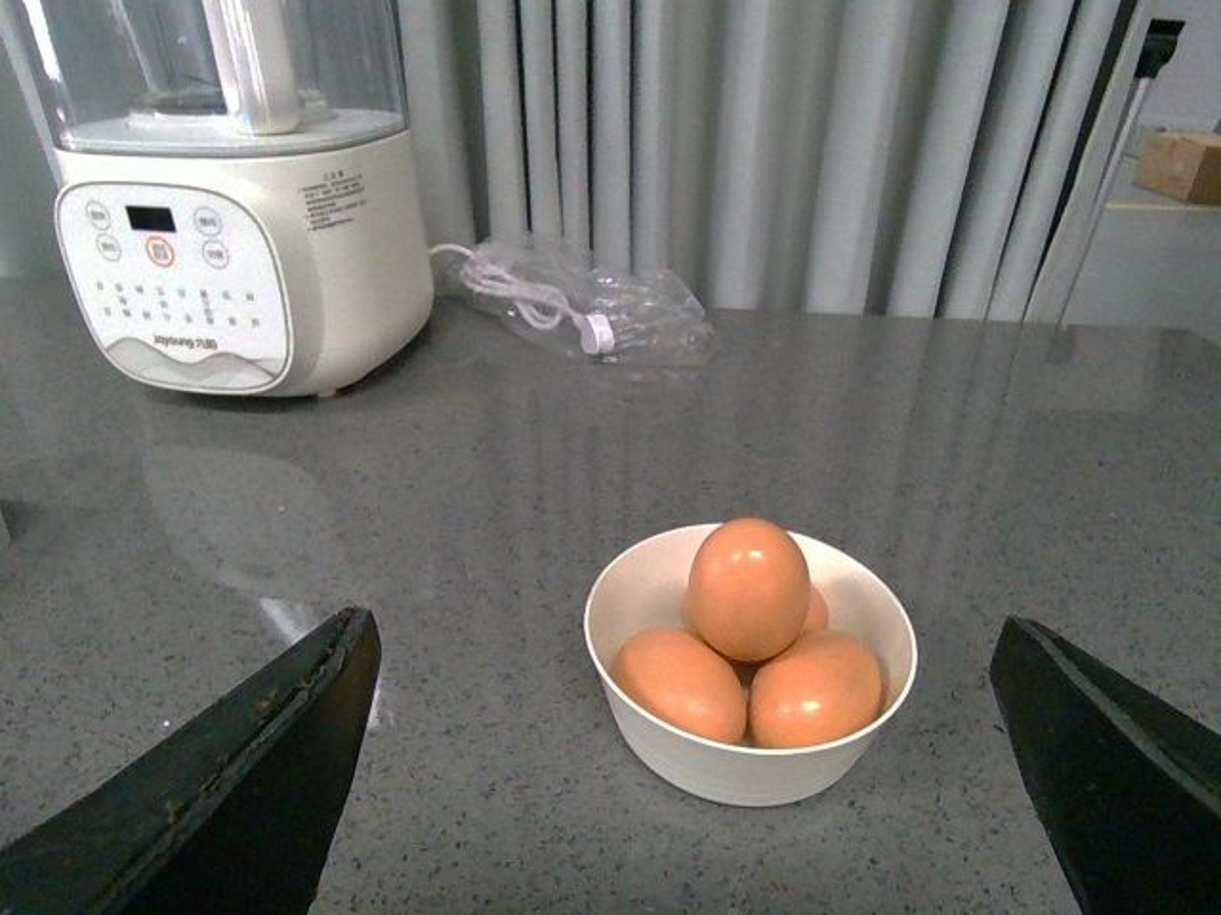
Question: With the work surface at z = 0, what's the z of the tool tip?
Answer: About 16.4 cm

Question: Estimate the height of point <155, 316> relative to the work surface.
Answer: About 6.9 cm

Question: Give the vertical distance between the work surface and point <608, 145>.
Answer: About 13.6 cm

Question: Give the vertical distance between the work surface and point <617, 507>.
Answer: About 0.0 cm

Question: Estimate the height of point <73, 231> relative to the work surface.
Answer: About 11.9 cm

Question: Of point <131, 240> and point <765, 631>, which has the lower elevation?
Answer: Point <765, 631>

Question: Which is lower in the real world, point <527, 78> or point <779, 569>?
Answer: Point <779, 569>

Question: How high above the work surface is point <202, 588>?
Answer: About 0.0 cm

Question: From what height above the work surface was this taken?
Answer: About 23.5 cm

